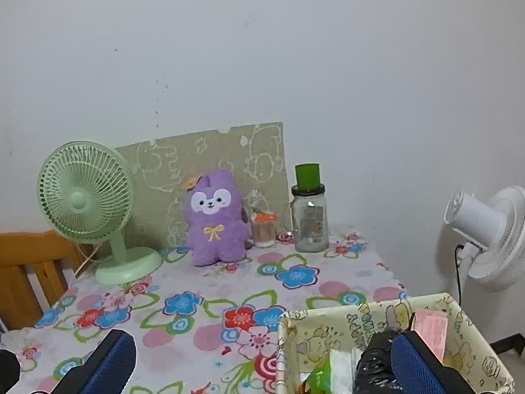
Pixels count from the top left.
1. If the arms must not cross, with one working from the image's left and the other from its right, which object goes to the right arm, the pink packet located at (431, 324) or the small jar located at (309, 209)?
the pink packet
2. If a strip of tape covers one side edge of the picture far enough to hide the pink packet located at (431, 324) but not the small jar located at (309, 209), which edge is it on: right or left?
right
